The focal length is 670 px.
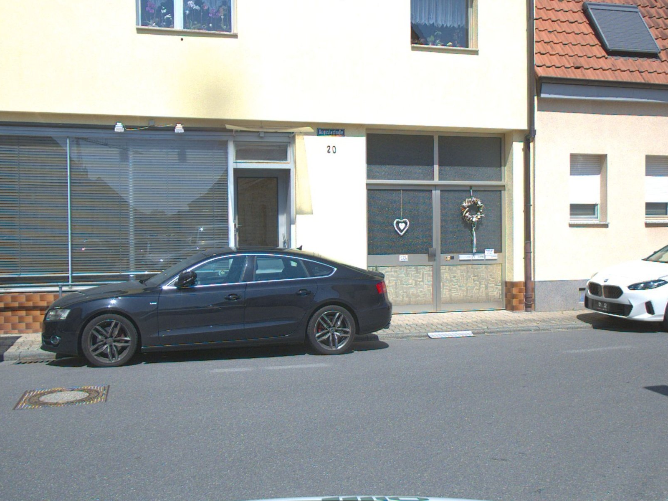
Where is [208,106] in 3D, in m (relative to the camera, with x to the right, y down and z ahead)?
(-2.08, -2.27, 11.17)

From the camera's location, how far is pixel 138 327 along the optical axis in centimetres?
848

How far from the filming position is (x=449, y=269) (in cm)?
1278

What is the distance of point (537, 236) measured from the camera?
42.1 feet

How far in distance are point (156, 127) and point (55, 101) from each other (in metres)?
1.56

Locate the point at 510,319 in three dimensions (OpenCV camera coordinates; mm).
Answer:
(3176, 1179, 12122)

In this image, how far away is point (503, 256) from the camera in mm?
13064

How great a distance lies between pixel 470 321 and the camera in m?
11.8

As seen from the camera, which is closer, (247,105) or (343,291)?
(343,291)

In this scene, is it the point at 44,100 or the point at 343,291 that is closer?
the point at 343,291

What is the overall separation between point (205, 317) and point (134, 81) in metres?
4.47

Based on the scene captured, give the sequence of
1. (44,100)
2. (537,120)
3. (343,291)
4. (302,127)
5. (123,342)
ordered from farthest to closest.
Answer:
(537,120), (302,127), (44,100), (343,291), (123,342)

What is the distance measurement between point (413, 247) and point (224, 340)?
5.08 metres

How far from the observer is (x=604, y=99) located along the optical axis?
12.9 m

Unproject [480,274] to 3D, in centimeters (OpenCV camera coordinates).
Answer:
(282, 44, 1296)

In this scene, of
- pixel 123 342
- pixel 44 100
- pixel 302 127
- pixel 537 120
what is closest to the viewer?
pixel 123 342

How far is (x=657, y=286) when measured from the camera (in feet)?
34.8

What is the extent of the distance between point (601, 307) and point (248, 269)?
6.30m

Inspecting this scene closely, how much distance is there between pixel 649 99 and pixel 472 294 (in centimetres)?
506

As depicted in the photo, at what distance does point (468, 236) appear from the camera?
42.1 ft

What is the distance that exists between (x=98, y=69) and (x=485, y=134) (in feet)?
23.0

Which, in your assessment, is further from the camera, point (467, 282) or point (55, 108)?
point (467, 282)

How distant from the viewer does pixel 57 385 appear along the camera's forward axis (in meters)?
7.01
